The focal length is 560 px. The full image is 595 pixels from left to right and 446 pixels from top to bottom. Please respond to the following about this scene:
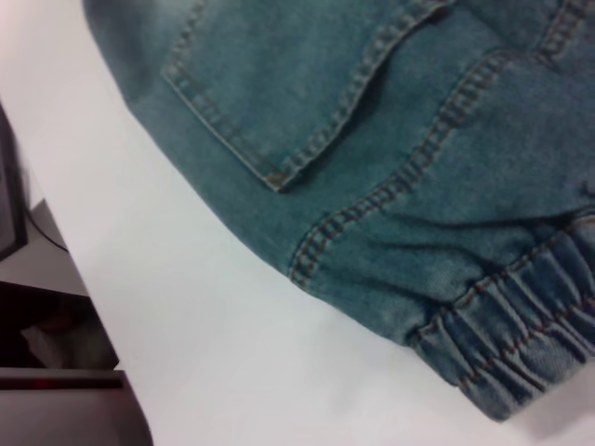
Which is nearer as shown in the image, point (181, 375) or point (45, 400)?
point (181, 375)

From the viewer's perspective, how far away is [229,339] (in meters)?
0.26

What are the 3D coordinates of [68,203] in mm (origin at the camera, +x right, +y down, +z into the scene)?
(-137, -12, 330)

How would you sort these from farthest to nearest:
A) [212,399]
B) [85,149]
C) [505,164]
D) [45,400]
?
[45,400], [85,149], [212,399], [505,164]

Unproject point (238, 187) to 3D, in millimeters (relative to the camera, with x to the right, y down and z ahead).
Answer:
(-32, -18, 272)

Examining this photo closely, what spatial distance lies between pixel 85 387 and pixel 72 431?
63 mm

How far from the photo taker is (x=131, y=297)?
293 mm

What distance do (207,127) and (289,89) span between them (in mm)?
48

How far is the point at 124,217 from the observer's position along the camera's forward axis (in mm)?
308

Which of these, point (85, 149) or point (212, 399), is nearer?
point (212, 399)

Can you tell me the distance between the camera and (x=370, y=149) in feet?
0.82

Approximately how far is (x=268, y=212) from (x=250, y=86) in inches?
2.65

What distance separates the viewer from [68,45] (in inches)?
14.34

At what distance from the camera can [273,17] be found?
28.5cm

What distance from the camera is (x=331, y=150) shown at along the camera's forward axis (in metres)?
0.26

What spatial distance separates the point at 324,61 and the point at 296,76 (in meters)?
0.02

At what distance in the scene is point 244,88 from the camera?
28.4 cm

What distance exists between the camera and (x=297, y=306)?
253 mm

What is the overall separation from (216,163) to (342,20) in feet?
0.30

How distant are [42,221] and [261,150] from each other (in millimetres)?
485

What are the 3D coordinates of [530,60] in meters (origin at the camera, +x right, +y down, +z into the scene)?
(0.088, -0.064, 0.221)

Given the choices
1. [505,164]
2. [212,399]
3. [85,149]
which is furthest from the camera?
[85,149]
